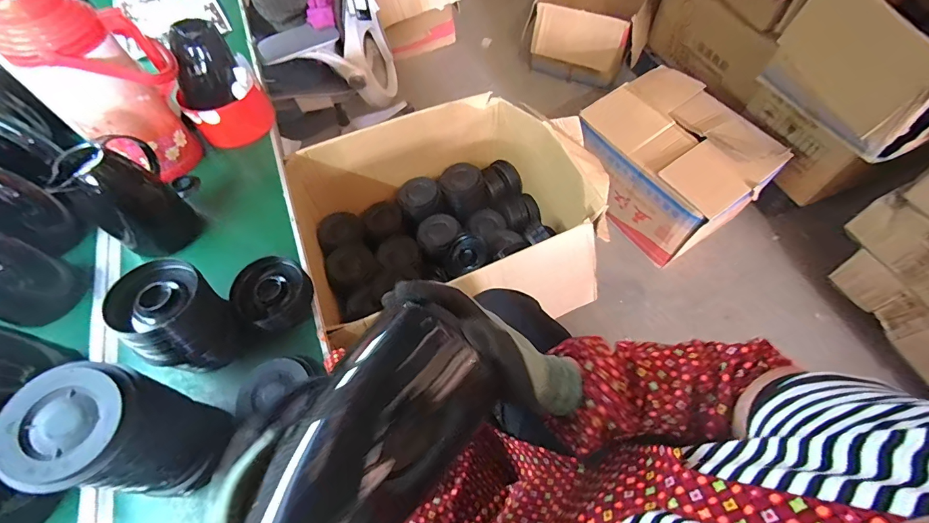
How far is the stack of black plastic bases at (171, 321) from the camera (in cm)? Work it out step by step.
Edges: (102, 314), (233, 314)
Physical size ≈ 20.3 cm
Size in the image = 233 - 102 = 131 px
Focal length ≈ 400 px
Distance = focal length · physical size / size in the image = 400 · 20.3 / 131 = 62.0 cm
